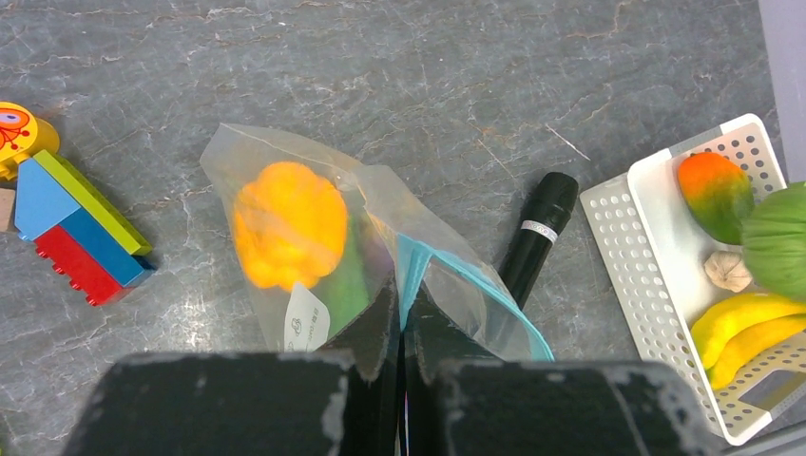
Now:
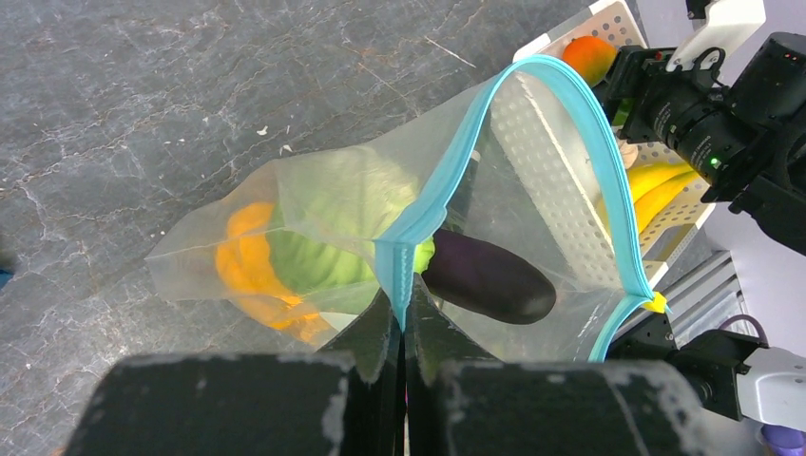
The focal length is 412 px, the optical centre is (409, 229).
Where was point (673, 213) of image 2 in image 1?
[786, 353]
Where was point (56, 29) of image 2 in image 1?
[240, 78]
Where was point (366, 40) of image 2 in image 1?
[490, 119]
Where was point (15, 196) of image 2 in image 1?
[175, 206]
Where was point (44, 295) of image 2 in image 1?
[172, 293]
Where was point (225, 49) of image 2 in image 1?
[365, 111]
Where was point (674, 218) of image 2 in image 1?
[786, 361]
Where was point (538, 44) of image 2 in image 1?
[661, 154]
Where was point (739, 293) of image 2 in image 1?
out of view
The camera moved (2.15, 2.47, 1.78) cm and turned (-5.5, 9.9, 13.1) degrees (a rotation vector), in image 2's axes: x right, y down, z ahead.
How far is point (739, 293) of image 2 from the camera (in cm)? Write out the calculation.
Same point in image 1: out of view, so can't triangulate
Depth by eye ≈ 68.0 cm
